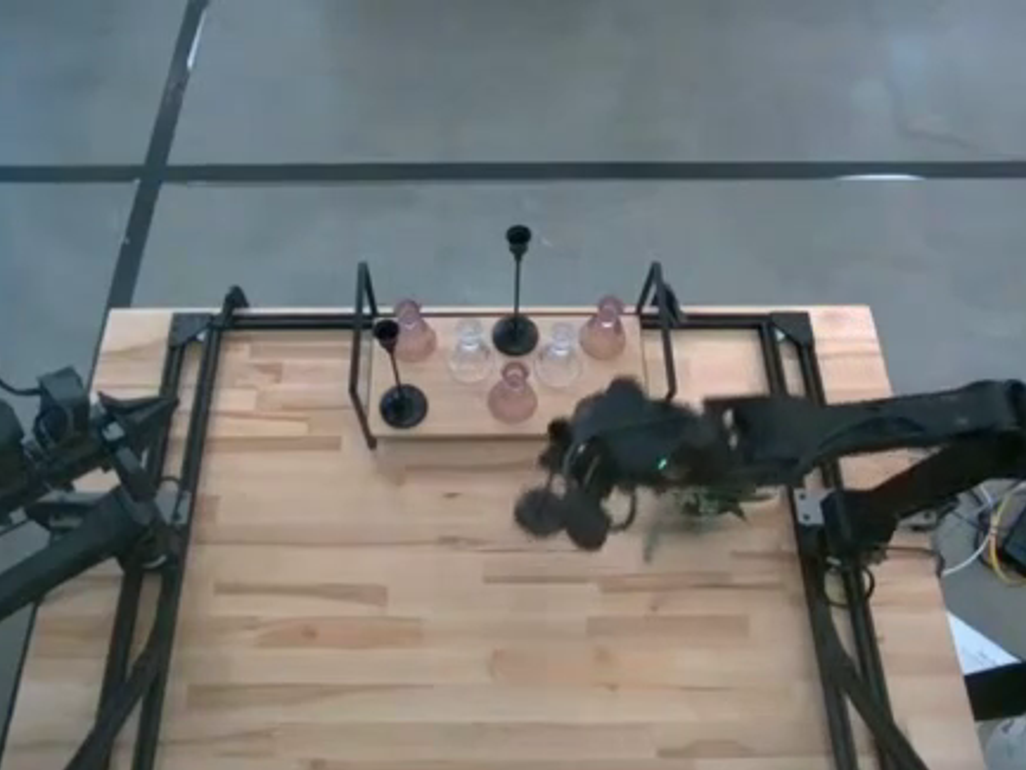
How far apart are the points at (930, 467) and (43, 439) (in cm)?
91.2
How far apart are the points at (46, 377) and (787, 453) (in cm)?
70.0
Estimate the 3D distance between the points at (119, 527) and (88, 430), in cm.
20.1
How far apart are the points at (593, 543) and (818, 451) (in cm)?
22.1
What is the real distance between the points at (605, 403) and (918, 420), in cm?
26.8
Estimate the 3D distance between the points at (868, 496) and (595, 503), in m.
0.370
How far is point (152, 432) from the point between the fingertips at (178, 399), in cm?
4.7
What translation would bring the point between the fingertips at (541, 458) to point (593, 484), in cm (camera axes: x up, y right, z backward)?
-2.3, 4.6, 7.5
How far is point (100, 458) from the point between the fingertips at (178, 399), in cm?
10.7
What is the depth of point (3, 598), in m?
0.878
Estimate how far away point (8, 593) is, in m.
0.880
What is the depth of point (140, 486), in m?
0.751
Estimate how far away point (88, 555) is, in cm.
91.0
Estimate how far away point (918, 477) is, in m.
0.806
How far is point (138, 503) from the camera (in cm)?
76.6
